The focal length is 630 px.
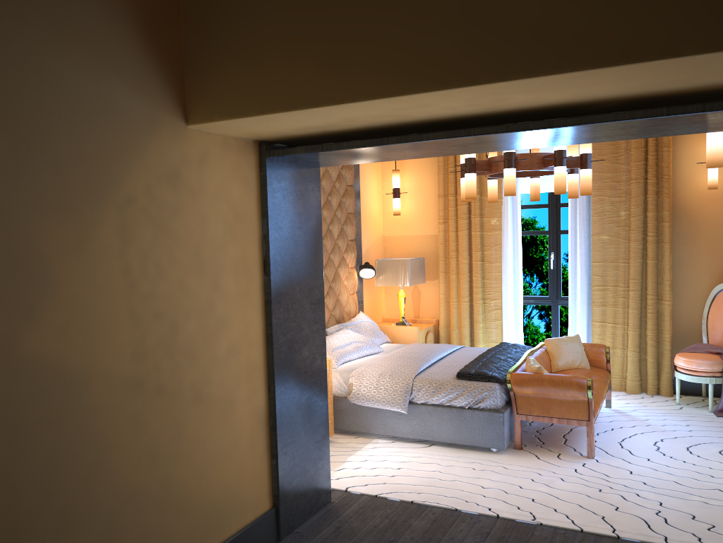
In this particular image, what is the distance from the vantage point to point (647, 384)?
6.36 meters

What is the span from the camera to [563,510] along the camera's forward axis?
12.3 ft

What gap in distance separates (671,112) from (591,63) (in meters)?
0.61

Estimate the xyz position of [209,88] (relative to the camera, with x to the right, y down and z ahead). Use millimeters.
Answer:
(-675, -868, 2776)

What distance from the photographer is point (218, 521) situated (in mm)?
3061

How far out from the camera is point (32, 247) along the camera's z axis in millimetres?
2162

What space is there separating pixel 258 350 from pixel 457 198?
13.9ft

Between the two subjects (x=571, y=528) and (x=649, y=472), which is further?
(x=649, y=472)

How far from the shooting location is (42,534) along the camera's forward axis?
2.20m

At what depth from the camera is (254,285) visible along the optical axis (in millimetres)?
3315

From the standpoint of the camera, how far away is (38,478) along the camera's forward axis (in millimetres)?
2186

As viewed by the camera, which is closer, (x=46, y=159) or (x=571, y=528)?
(x=46, y=159)

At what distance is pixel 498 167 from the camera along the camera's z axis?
4.86m

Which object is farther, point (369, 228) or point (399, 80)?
point (369, 228)

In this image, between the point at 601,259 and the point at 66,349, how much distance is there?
5523 mm

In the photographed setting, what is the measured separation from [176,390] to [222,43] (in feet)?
5.05

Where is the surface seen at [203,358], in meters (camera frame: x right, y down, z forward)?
(-0.75, 0.35, 2.96)

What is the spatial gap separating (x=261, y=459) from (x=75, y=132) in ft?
6.28

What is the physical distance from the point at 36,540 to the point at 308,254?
205 centimetres

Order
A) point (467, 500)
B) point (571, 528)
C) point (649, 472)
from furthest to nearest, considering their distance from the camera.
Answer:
point (649, 472) → point (467, 500) → point (571, 528)

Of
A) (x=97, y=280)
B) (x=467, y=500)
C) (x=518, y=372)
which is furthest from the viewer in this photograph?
(x=518, y=372)

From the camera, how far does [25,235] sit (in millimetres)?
2138

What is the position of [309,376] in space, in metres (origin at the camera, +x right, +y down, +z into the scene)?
(-0.31, 0.55, 3.75)
